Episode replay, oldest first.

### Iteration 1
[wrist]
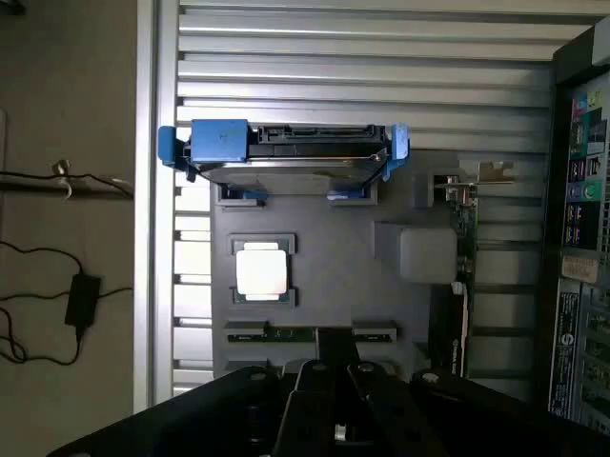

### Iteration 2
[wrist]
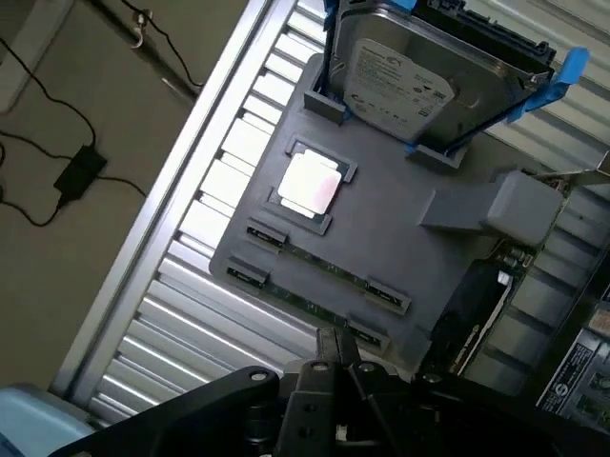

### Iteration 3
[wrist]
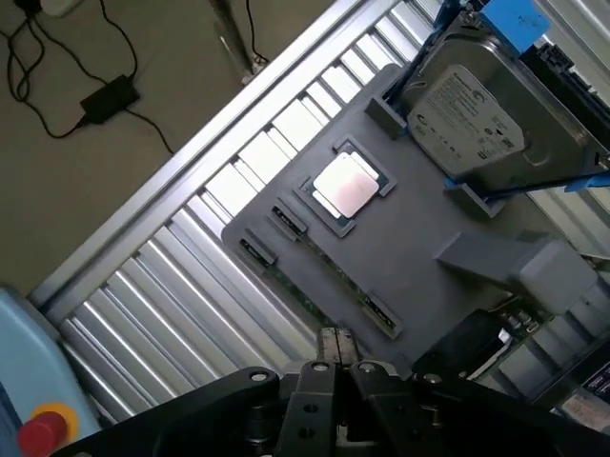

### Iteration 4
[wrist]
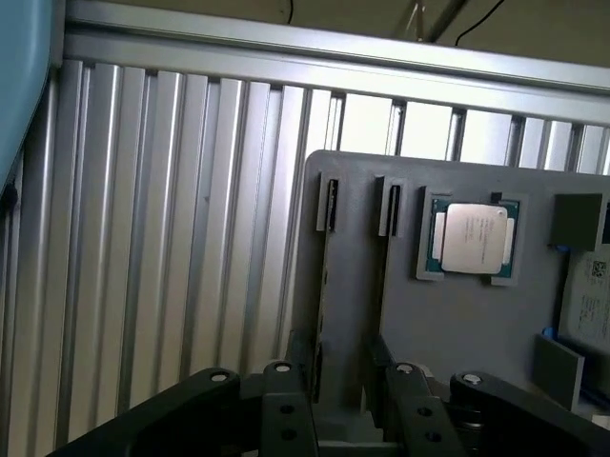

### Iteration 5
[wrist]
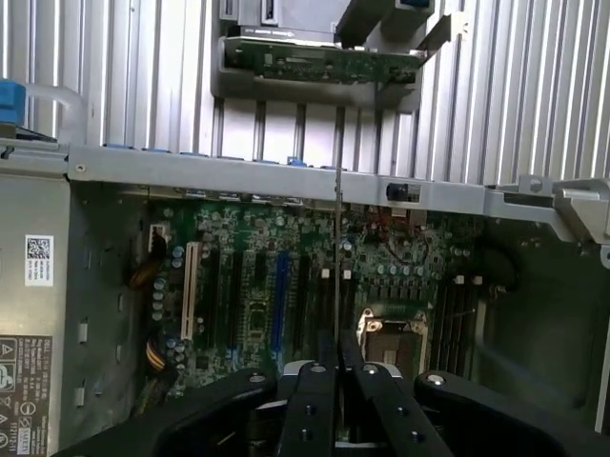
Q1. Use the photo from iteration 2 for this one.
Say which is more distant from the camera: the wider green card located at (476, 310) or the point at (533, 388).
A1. The point at (533, 388).

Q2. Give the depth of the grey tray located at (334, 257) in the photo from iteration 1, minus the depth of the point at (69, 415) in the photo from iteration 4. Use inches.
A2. 2.9 in.

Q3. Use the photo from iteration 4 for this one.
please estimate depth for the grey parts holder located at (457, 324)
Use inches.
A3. 9.6 in.

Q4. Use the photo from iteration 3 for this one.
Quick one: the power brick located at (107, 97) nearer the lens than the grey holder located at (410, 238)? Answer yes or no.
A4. No.

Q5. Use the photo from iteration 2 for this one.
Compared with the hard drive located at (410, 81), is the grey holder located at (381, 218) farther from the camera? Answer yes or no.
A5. Yes.

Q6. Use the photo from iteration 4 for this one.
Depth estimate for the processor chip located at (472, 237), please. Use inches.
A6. 8.9 in.

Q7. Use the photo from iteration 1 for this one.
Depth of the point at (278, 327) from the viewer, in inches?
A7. 13.0 in.

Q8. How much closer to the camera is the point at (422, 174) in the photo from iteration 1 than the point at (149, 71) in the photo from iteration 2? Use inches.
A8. 32.9 in.

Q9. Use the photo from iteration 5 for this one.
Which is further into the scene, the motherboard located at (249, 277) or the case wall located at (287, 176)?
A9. The motherboard.

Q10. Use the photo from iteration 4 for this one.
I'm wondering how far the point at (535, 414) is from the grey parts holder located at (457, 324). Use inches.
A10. 6.6 in.

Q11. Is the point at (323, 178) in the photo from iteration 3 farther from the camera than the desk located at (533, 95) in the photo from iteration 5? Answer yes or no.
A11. No.

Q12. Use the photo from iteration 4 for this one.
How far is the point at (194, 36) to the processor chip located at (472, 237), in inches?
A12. 8.4 in.

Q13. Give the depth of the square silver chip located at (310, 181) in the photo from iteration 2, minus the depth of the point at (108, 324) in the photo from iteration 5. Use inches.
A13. 1.6 in.

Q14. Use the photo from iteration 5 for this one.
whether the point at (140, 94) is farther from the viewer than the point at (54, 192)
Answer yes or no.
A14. Yes.

